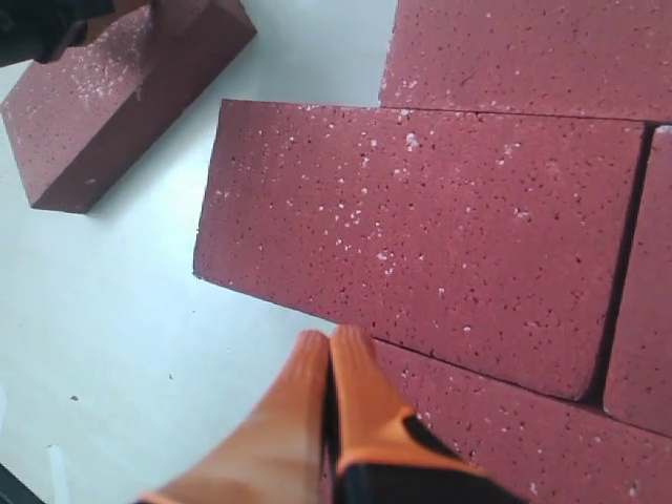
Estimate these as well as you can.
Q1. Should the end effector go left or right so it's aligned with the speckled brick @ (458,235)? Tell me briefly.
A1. Easy: right.

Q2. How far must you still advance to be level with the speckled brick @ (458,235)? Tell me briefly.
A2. About 126 millimetres, forward only.

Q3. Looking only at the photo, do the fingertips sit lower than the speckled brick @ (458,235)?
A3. Yes.

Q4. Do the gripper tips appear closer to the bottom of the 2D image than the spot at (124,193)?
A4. Yes.

